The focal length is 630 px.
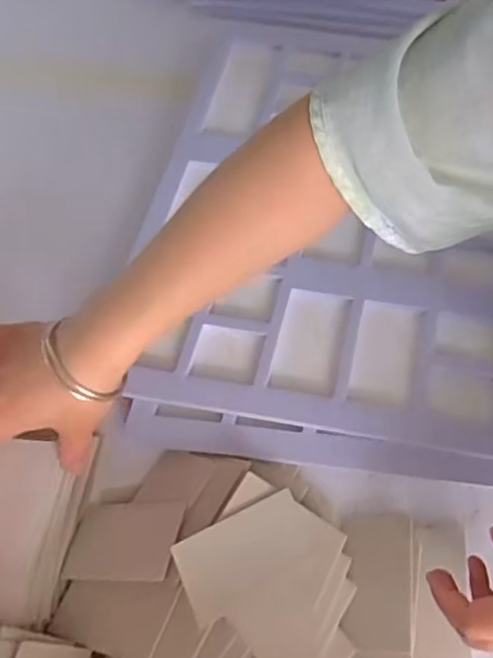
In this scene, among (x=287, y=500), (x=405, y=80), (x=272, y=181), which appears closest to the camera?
(x=405, y=80)

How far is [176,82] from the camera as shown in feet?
2.455

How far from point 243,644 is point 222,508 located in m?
0.086

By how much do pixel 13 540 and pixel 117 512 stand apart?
0.223 ft

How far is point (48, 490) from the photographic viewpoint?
510 millimetres

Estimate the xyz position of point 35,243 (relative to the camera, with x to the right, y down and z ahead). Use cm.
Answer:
(-21.2, -9.5, 71.6)

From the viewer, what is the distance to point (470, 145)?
0.312 metres

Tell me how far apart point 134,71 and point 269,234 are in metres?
0.483

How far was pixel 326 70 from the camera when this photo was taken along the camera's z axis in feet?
2.134

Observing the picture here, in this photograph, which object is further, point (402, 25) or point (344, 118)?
point (402, 25)

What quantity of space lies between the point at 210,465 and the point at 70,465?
3.86 inches

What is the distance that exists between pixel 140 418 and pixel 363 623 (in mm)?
230

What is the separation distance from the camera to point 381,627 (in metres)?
0.454

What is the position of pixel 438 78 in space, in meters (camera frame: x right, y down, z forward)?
(0.096, -0.126, 0.294)

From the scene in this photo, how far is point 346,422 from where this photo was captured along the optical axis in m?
0.506

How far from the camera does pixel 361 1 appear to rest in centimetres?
67.3

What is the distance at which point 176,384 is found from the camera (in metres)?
0.537

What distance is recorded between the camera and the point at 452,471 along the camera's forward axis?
47.8 centimetres

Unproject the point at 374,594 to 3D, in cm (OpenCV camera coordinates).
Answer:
(9.5, 18.8, 46.4)

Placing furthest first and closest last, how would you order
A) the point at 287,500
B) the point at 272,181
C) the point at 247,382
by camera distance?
the point at 247,382
the point at 287,500
the point at 272,181

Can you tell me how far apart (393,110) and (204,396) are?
0.293 metres

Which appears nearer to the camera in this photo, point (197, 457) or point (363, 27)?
point (197, 457)
